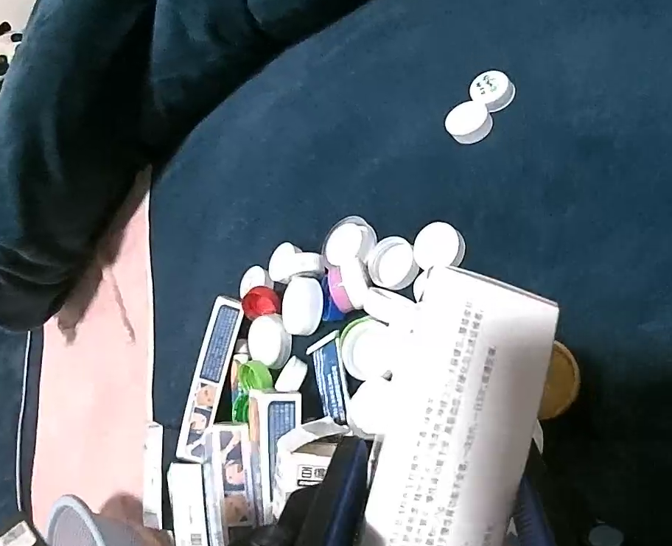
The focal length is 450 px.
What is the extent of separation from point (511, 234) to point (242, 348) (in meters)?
0.220

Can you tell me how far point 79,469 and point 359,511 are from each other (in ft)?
2.012

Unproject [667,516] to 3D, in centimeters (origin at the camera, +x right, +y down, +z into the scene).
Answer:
(14.4, 10.5, 13.9)

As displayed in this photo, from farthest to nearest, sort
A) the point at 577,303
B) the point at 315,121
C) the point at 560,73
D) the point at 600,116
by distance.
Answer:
the point at 315,121 > the point at 560,73 > the point at 600,116 > the point at 577,303

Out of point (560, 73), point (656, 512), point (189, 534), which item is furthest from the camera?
point (189, 534)

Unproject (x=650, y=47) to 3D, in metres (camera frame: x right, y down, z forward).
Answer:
(0.193, -0.163, 0.224)

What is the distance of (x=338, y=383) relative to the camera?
0.280 m

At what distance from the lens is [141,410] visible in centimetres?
44.8

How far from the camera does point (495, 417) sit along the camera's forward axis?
9.1 cm

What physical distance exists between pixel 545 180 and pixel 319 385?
0.625ft

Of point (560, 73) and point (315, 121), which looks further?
point (315, 121)

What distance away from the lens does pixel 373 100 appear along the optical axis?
36.9 centimetres

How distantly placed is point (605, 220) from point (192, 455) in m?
0.327

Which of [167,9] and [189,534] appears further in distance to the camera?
[167,9]

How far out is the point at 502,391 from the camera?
0.093 metres

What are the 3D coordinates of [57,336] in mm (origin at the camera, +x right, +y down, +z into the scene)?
(-522, 89, 725)

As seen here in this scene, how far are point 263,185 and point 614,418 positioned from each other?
352mm

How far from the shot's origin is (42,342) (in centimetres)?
78.0

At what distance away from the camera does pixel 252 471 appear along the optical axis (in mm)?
266

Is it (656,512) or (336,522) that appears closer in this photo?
(336,522)

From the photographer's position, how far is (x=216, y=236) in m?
0.450

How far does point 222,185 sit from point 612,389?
417 millimetres

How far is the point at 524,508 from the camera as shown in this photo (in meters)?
0.082
